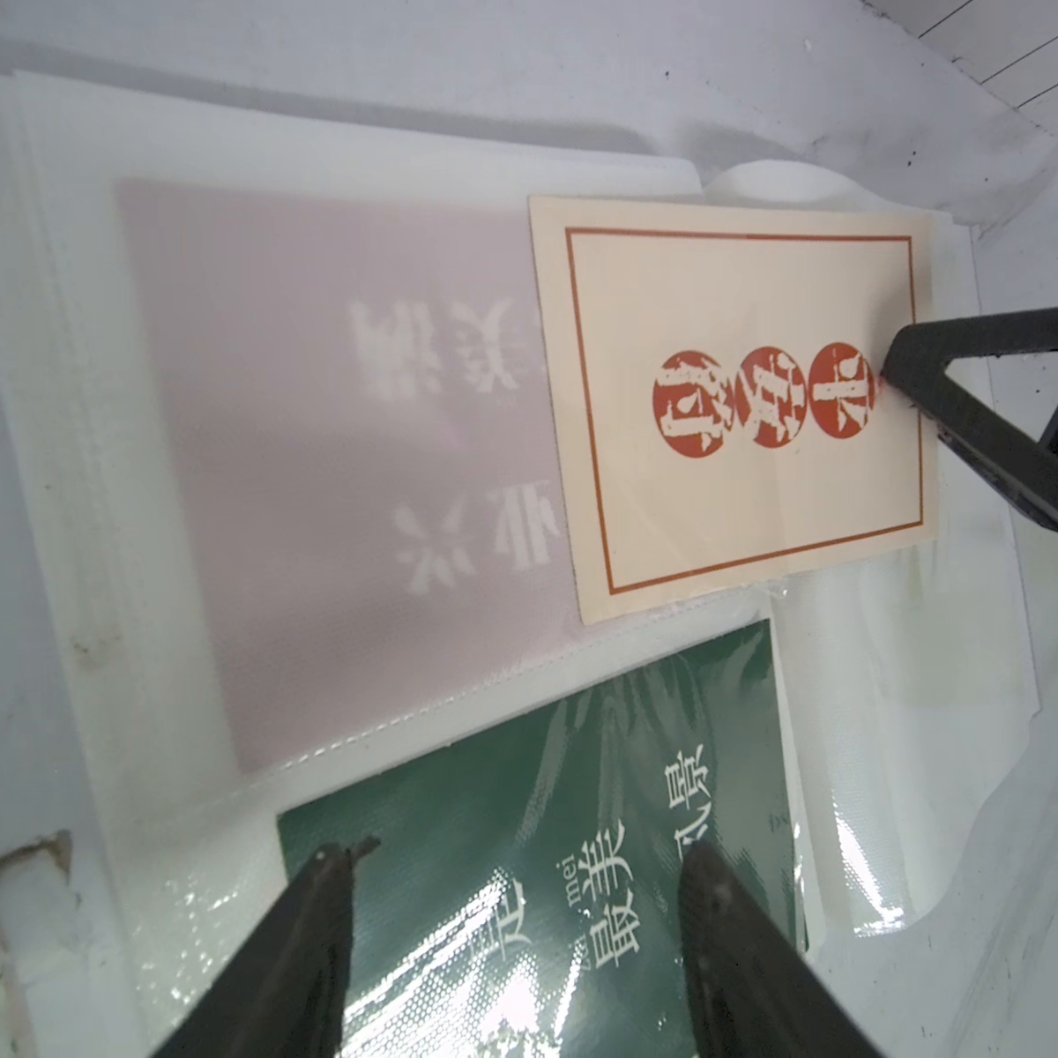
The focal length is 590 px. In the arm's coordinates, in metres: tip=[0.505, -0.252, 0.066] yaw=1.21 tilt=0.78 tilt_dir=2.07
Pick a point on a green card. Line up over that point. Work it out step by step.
Green card: at (536, 828)
Spot straight below the gripper: (398, 796)
Offset right in the image: about 0.035 m
Offset up in the image: about -0.014 m
Image right, in the arm's axes = (cos(yaw), sin(yaw)) = (cos(1.21), sin(1.21)) = (0.353, 0.936)
Image up, in the arm's axes = (-sin(yaw), cos(yaw)) = (-0.936, 0.353)
Move = offset right * image right + offset up * image up = 0.035 * (0.353, 0.936) + (-0.014) * (-0.936, 0.353) = (0.025, 0.028) m
New position = tip + move = (0.505, -0.252) + (0.025, 0.028) = (0.530, -0.224) m
Length of the move = sqrt(0.025^2 + 0.028^2) = 0.038 m
Lined up already (within 0.02 m)? 0.038 >= 0.02, so no
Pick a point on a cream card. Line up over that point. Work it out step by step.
Cream card: at (748, 457)
Spot straight below the gripper: (398, 796)
Offset right in the image: about 0.102 m
Offset up in the image: about 0.077 m
Image right, in the arm's axes = (cos(yaw), sin(yaw)) = (cos(1.21), sin(1.21)) = (0.353, 0.936)
Image up, in the arm's axes = (-sin(yaw), cos(yaw)) = (-0.936, 0.353)
Move = offset right * image right + offset up * image up = 0.102 * (0.353, 0.936) + 0.077 * (-0.936, 0.353) = (-0.036, 0.123) m
New position = tip + move = (0.505, -0.252) + (-0.036, 0.123) = (0.469, -0.129) m
Length of the move = sqrt((-0.036)^2 + 0.123^2) = 0.128 m
Lined up already (within 0.02 m)? 0.128 >= 0.02, so no
